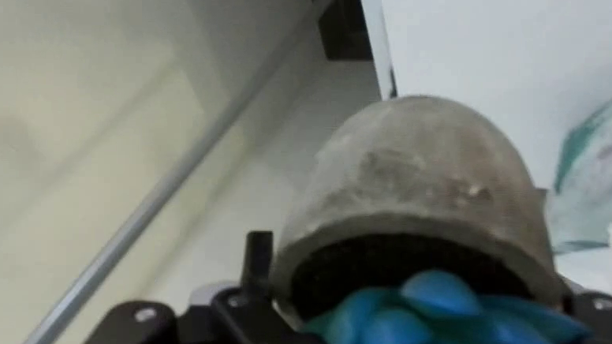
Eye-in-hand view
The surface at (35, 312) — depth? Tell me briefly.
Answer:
Maybe 781 millimetres.
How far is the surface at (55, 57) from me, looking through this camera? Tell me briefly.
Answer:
About 727 millimetres from the camera.
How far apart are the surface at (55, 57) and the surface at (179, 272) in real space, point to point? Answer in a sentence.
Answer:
It comes to 375 millimetres.
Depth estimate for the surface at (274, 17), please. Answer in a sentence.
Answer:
It's roughly 1120 millimetres from the lens.
